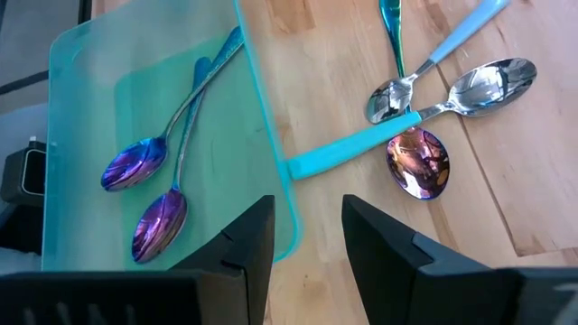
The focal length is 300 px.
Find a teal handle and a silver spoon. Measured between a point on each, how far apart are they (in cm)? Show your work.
Teal handle: at (318, 161), depth ≈ 23.6 cm
Silver spoon: at (497, 82), depth ≈ 21.2 cm
Gap across the image ≈ 14.0 cm
Depth gap = 23.6 - 21.2 = 2.4 cm
Distance = √(gap across the image² + depth gap²) = √(14.0² + 2.4²) = 14.2 cm
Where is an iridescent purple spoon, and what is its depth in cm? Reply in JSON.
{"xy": [139, 161], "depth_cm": 26.6}
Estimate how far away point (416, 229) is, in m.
0.214
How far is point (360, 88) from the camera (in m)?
0.257
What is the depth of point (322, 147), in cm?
23.9
